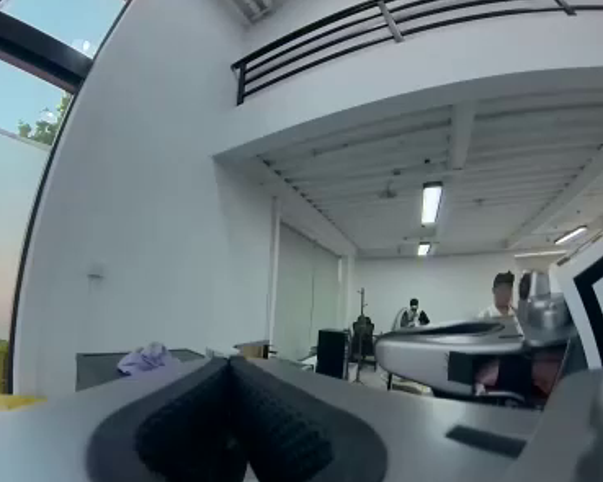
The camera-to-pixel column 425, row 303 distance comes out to 18.4 feet.
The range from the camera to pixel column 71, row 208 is 2.9 feet.
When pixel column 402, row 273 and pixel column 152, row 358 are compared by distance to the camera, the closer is pixel column 152, row 358.
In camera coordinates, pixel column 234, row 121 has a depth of 6.5 feet.
